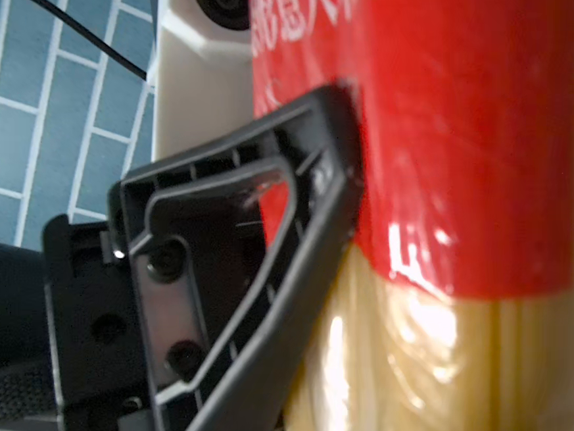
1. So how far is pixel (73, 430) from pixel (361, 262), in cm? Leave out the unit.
8.1
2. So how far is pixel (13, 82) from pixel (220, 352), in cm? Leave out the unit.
52.9
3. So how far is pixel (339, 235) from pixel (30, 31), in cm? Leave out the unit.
53.6
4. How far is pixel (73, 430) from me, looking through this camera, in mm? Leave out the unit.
114
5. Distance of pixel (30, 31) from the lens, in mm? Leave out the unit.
519
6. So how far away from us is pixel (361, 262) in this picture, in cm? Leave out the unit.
6.3
